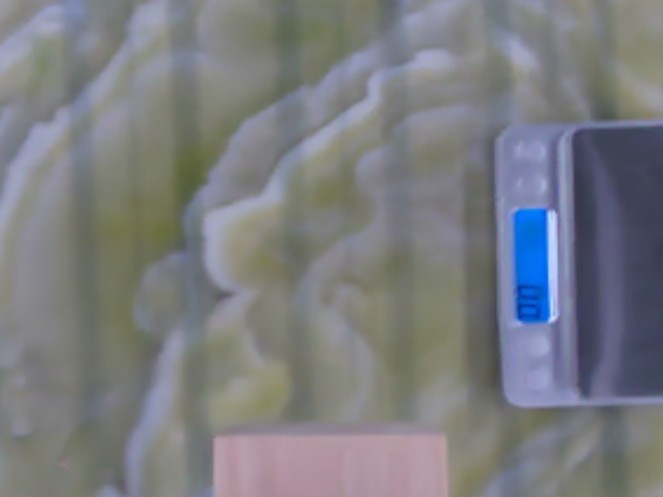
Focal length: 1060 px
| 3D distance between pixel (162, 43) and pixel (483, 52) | 12 centimetres. |
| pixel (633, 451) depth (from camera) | 41 centimetres. |
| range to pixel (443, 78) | 41 centimetres. |
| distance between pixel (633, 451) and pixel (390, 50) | 18 centimetres. |
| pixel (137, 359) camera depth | 40 centimetres. |
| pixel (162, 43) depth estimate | 41 centimetres. |
